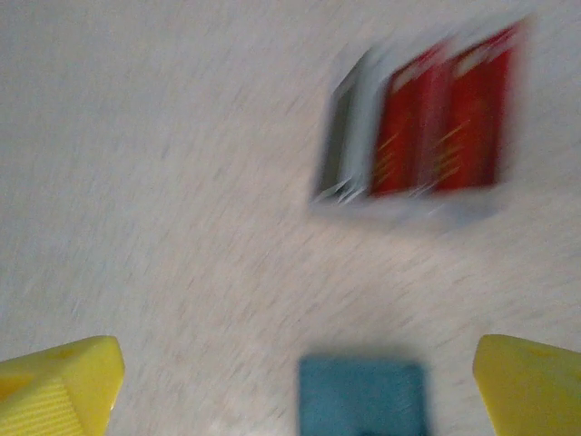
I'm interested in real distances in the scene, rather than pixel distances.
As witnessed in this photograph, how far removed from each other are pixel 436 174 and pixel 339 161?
5.4 cm

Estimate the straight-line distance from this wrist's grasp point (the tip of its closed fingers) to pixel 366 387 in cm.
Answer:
14.3

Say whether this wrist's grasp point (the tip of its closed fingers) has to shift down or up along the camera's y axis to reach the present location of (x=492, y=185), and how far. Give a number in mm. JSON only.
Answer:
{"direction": "up", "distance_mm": 51}

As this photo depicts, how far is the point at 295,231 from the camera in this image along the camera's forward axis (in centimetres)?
26.4

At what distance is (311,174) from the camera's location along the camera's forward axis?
0.269m

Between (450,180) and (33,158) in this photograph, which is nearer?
(450,180)

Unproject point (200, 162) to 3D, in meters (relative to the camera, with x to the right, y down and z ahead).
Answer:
(-0.080, -0.052, 0.309)

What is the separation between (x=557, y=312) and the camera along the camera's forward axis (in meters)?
0.197

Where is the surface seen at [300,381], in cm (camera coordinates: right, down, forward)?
(0.5, 10.4, 22.9)

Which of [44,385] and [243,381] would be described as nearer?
[44,385]

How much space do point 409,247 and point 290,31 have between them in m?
0.209

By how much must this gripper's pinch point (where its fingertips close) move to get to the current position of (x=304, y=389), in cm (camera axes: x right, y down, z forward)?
(0.7, 7.2, 13.3)

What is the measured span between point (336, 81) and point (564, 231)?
0.604 ft

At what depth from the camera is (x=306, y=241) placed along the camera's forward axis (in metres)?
0.259

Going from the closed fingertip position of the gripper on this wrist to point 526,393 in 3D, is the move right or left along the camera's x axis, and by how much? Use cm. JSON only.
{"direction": "right", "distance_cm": 4.8}

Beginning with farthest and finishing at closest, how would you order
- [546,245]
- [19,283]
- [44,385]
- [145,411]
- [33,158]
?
[33,158]
[19,283]
[145,411]
[546,245]
[44,385]

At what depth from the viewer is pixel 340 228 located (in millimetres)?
252

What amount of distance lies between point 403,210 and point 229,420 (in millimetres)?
192

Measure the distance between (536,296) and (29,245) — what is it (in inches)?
17.58

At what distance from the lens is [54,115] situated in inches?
15.66

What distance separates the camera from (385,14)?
0.274 meters

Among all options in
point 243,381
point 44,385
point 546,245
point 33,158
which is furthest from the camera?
point 33,158

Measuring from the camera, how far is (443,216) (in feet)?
0.750

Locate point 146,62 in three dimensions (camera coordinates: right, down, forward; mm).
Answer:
(-149, -163, 361)

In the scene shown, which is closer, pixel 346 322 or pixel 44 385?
pixel 44 385

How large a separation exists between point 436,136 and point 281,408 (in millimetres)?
198

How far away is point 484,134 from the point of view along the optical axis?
173 mm
